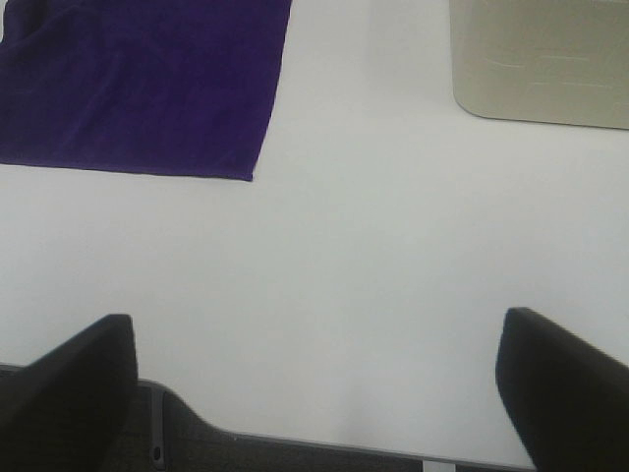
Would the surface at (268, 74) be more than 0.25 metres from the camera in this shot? yes
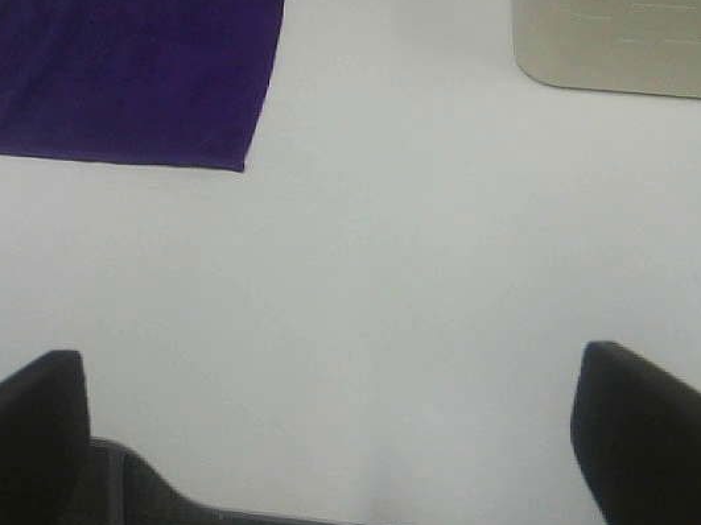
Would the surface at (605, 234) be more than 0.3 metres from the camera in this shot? yes
